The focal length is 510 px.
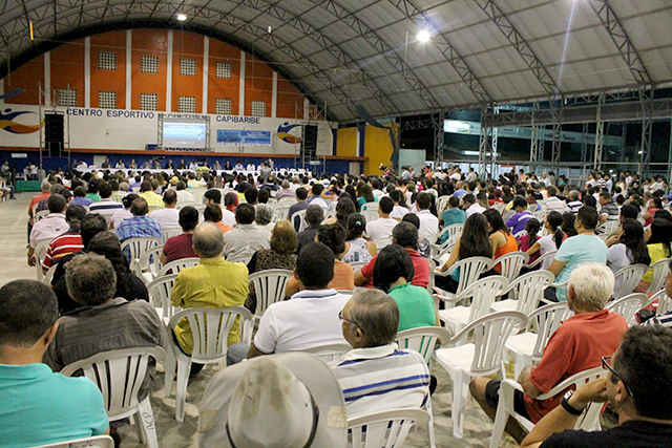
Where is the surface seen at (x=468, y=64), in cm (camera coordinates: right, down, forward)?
(472, -567, 1812)

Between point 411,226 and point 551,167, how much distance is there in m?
15.7

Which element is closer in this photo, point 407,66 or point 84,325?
point 84,325

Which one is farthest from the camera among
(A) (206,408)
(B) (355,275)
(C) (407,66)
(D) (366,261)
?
(C) (407,66)

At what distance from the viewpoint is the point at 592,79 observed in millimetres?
15031

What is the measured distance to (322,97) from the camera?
27906mm

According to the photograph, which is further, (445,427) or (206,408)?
(445,427)

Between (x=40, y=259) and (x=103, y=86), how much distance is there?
2222 cm

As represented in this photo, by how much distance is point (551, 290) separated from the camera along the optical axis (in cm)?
419

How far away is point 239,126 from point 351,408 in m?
25.9

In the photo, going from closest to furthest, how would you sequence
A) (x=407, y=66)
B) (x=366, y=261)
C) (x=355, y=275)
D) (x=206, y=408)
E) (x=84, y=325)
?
1. (x=206, y=408)
2. (x=84, y=325)
3. (x=355, y=275)
4. (x=366, y=261)
5. (x=407, y=66)

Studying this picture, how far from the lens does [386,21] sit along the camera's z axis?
60.1 feet

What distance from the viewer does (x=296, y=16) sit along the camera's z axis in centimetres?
2120

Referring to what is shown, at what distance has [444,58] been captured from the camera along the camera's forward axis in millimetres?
18547

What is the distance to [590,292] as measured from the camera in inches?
89.0

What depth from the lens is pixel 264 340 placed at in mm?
2293

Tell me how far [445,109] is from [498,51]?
4823 millimetres

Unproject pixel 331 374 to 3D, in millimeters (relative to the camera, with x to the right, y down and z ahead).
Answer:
(-11, 340, 1155)

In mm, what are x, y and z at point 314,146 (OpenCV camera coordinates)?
(-1039, -3749, 24625)

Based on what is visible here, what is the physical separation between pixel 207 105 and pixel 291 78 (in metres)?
4.77

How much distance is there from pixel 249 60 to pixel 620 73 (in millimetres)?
18211

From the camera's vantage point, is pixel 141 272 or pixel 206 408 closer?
pixel 206 408

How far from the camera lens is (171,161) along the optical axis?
2428cm
